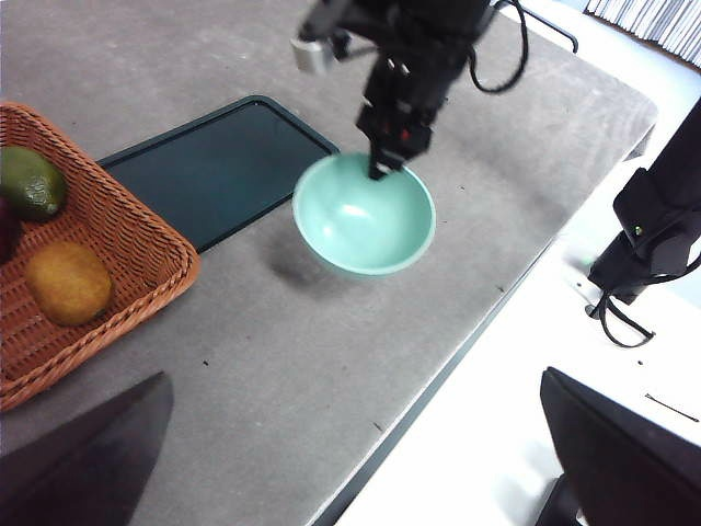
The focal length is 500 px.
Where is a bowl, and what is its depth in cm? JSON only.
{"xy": [364, 214], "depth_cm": 50.0}
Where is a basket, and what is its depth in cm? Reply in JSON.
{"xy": [144, 235], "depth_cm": 43.7}
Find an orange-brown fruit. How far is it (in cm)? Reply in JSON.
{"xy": [69, 281], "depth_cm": 39.4}
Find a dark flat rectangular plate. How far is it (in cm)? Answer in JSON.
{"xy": [220, 164], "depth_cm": 57.9}
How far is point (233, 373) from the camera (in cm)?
43.0
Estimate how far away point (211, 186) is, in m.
0.556
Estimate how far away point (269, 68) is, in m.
0.726
